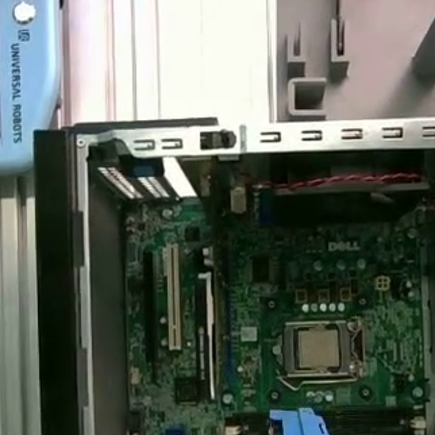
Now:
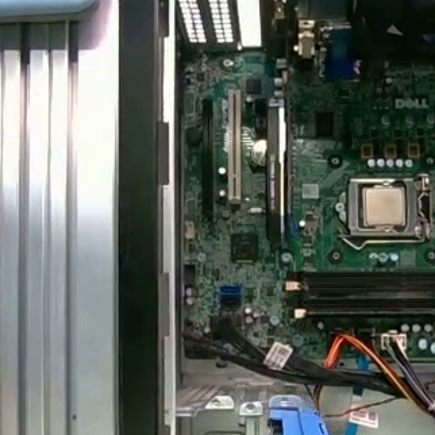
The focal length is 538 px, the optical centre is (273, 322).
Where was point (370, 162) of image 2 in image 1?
[304, 307]
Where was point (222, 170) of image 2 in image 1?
[163, 318]
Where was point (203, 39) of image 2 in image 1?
[137, 195]
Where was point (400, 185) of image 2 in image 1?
[333, 328]
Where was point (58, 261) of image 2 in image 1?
[14, 401]
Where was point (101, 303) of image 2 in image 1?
out of view
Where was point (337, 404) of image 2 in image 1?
out of view
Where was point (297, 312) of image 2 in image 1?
out of view
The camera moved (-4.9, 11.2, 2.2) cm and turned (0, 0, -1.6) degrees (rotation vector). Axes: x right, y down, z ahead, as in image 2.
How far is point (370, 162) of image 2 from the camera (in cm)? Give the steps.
Same point in image 1: (304, 307)
Lens distortion: small
Without the rotation = (304, 307) rotated by (0, 0, 1.6) degrees = (304, 308)
Shift in y = 308 - 162 = 146 px
Pixels from centre = 308 - 322 = -14 px
Depth = (focal length * move down - pixels from centre * move ahead) / shift = (538 * 11.2 - (-14) * 2.2) / 146 = (6025.6 - (-30.8)) / 146 = 6056.4 / 146 = 41.5 cm
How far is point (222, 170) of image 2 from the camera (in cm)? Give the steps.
Same point in image 1: (163, 318)
Lens distortion: small
Without the rotation = (163, 318) rotated by (0, 0, 1.6) degrees = (163, 315)
Shift in y = 315 - 170 = 145 px
Pixels from centre = 315 - 322 = -7 px
Depth = (focal length * move down - pixels from centre * move ahead) / shift = (538 * 11.2 - (-7) * 2.2) / 145 = (6025.6 - (-15.4)) / 145 = 6041 / 145 = 41.7 cm
